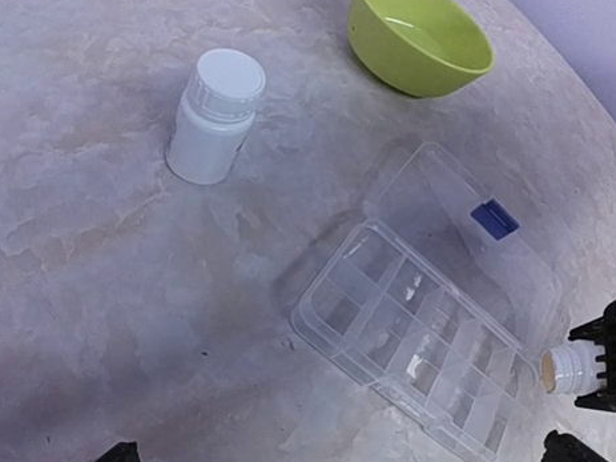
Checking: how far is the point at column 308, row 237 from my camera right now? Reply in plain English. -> Roughly 22.4 cm.
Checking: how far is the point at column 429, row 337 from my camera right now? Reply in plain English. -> Roughly 22.2 cm.
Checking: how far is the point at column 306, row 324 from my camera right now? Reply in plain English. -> Roughly 20.1 cm.
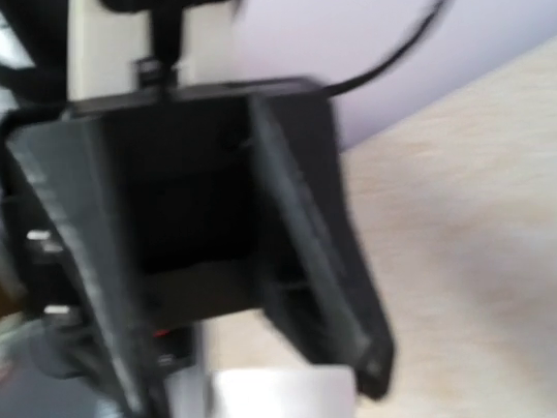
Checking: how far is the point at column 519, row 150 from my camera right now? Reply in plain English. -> Roughly 53.6 cm.
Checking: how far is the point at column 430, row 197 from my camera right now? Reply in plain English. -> Roughly 54.9 cm.
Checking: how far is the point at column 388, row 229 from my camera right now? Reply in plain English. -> Roughly 54.2 cm.
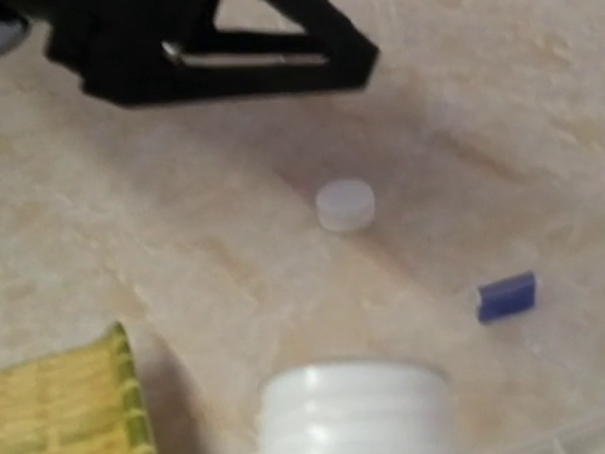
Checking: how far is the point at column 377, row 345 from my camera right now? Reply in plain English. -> Roughly 31.8 cm.
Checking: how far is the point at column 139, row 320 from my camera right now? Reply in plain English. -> Roughly 36.3 cm.
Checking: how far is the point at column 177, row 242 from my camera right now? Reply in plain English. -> Roughly 40.3 cm.
